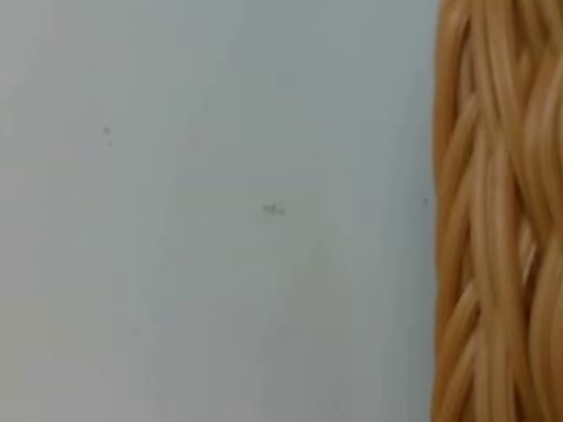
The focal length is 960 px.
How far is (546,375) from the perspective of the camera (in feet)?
0.411

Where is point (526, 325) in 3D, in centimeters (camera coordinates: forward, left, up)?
(13.1, -3.3, -1.5)

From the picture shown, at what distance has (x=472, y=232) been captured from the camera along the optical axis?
140 mm

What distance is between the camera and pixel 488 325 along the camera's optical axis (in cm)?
13.7

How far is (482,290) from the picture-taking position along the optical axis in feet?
0.454

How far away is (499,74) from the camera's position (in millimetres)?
137

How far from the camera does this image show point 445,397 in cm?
14.6

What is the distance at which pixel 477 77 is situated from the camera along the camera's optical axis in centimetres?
14.2

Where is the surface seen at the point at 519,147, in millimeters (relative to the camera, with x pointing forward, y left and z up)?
(133, -32, 8)

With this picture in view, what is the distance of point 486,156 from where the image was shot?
5.52 inches

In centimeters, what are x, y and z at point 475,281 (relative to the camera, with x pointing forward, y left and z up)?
(14.0, -2.8, -1.0)

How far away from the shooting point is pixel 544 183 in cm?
12.8
